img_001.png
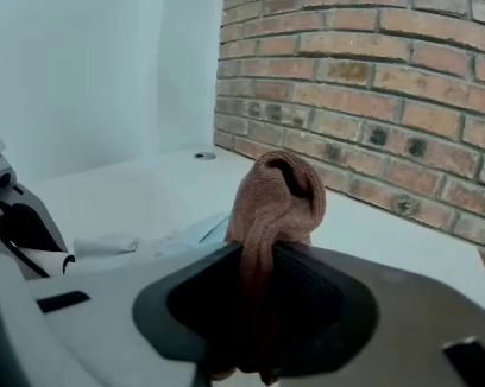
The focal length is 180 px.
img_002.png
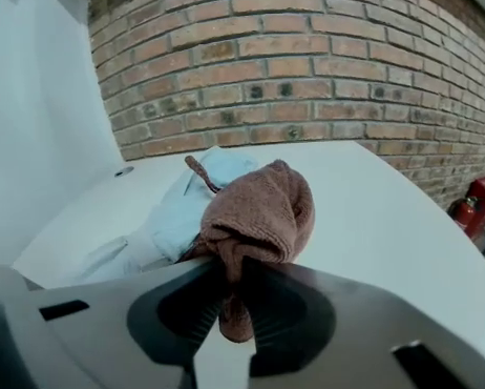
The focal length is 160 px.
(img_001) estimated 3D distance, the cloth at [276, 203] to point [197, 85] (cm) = 56.1
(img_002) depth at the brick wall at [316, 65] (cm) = 31.9
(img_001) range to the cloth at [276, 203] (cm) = 11.0
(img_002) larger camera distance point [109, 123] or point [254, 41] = point [109, 123]
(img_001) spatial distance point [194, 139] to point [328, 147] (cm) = 43.8
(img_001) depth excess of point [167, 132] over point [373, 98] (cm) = 25.7
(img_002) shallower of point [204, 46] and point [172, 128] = point [204, 46]
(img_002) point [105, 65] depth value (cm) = 31.1
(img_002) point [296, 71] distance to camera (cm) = 33.5
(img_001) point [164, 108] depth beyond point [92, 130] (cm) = 10.2
